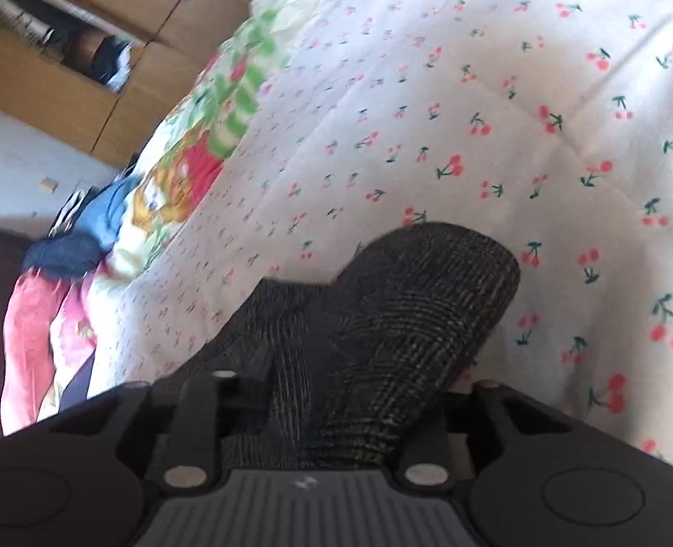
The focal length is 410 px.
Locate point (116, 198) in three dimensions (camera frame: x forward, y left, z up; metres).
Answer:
(0.955, 0.574, 0.195)

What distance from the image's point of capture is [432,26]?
0.255m

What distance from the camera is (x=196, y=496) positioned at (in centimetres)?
5.1

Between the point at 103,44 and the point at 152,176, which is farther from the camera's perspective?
the point at 103,44

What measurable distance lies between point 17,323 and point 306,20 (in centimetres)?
94.7

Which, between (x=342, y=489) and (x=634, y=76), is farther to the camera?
(x=634, y=76)

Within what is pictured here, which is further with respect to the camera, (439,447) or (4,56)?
(4,56)

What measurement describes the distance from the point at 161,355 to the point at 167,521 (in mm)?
358

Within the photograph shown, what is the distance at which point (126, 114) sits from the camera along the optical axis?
1.964 meters

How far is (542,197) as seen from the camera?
15.2 centimetres

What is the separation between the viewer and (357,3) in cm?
35.6

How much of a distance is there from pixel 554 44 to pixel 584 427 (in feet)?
0.626

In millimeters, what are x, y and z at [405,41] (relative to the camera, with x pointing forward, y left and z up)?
(276, -56, 177)

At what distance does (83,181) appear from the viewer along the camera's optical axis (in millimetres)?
1916

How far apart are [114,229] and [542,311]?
3.375ft

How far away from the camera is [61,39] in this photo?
1579 millimetres

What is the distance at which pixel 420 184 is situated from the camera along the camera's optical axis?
219mm

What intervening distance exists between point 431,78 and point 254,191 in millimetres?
194

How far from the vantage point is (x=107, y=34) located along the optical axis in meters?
1.909

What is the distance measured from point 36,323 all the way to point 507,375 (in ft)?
3.578

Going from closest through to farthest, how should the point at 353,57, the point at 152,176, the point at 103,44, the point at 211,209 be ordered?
1. the point at 353,57
2. the point at 211,209
3. the point at 152,176
4. the point at 103,44

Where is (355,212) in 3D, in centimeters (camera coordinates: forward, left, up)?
(24.9, -1.2, 3.7)

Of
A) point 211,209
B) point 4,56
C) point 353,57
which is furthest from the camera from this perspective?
point 4,56
